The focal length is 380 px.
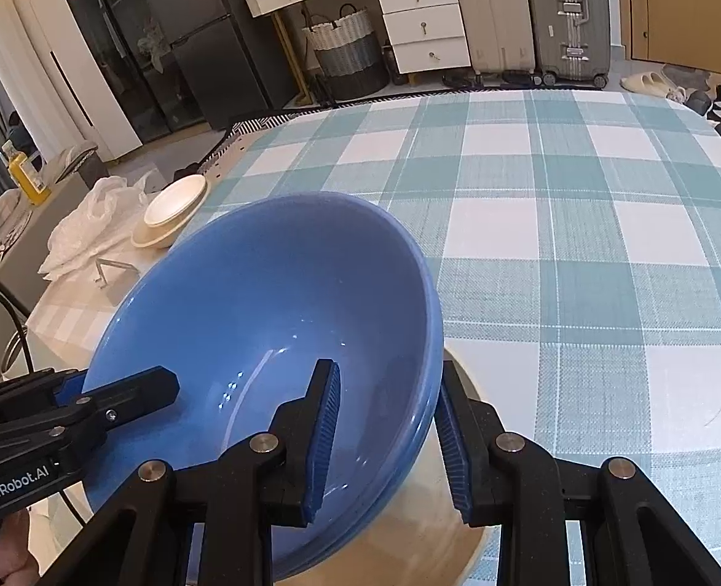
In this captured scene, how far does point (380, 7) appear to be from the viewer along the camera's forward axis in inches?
63.98

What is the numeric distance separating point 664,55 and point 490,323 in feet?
8.61

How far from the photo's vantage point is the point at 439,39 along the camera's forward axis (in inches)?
60.86

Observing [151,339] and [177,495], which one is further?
[151,339]

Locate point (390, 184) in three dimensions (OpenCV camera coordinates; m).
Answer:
(0.032, -0.119, 0.403)

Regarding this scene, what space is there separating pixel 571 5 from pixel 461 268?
1.77 m

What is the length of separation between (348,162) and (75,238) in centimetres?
80.1

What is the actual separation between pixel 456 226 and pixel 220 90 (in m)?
2.29

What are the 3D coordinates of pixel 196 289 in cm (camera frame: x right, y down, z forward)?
(-9.4, -0.1, 20.1)

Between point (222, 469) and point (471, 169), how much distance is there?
39.0 cm

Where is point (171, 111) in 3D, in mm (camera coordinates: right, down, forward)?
(-1467, -1358, 2372)

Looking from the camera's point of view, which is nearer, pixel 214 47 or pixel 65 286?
pixel 65 286

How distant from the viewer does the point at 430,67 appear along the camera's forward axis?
1698 mm

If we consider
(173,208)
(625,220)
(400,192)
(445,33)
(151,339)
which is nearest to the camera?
(151,339)

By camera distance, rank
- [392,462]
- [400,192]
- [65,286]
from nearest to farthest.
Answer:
[392,462], [400,192], [65,286]

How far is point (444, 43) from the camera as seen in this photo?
155.8 centimetres

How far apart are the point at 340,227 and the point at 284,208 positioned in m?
0.04

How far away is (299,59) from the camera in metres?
1.98

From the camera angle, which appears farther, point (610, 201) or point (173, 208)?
point (173, 208)

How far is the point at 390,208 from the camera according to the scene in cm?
37.7

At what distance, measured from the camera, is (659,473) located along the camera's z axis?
6.43 inches

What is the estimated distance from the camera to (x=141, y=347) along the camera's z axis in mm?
185

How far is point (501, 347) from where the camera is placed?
25.4 cm
